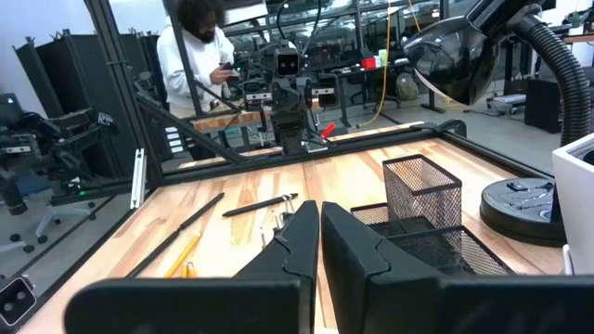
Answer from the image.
**Question:** From where the camera stands, is the point at [296, 202] or the point at [406, 88] closer?
**Answer:** The point at [296, 202]

**Question:** the point at [355, 252] further from lens than the point at [33, 276]
**Answer:** No

**Question:** Which of the point at [397, 88] and the point at [525, 141] is the camera farther from?
**Answer:** The point at [397, 88]

**Question:** Distance of the point at [378, 98] from camera < 700cm?
**Answer:** Yes

